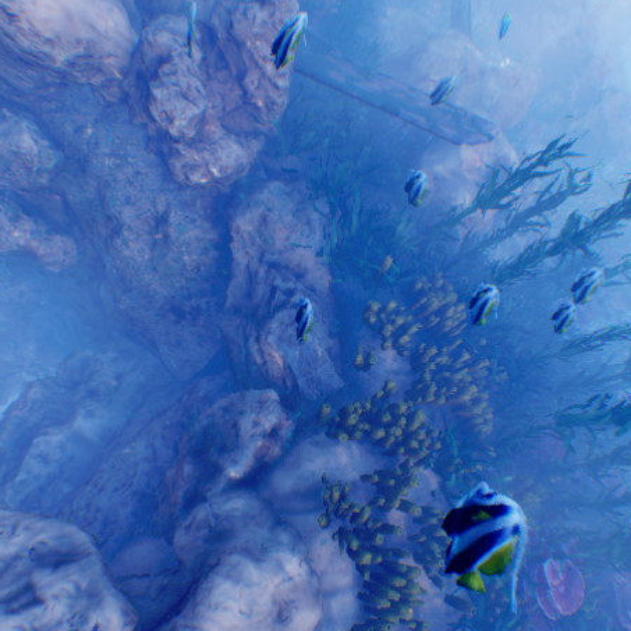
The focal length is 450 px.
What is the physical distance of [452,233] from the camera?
1215 centimetres

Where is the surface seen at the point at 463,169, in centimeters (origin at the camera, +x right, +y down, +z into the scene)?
(395, -383, 1221)

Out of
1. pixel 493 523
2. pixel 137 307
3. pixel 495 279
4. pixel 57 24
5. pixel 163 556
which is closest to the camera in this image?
pixel 493 523

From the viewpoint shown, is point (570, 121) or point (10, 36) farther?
point (570, 121)

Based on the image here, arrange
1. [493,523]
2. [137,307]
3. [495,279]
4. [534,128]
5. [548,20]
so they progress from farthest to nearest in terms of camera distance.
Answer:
[548,20] > [534,128] > [137,307] > [495,279] > [493,523]

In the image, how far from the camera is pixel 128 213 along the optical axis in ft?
31.3

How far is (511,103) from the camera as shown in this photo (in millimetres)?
15491

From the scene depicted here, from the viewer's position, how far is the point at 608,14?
25709mm

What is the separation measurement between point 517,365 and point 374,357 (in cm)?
440

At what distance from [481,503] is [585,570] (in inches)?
319

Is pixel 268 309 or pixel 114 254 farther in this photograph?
pixel 114 254

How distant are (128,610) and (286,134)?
9230 mm

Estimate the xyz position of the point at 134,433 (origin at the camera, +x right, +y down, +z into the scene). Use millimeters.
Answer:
(-4105, 2731, 10003)

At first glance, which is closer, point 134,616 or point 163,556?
point 134,616

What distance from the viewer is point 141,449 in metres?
8.64

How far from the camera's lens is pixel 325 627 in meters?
5.81

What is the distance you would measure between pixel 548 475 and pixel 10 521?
10038 millimetres

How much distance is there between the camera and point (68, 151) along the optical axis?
9.31 metres

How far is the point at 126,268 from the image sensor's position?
32.9 ft

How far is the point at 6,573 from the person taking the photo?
487cm

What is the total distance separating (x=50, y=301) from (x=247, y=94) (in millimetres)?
9185

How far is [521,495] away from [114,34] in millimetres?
11118

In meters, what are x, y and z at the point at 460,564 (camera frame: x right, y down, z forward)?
(1.01, 1.73, 2.92)
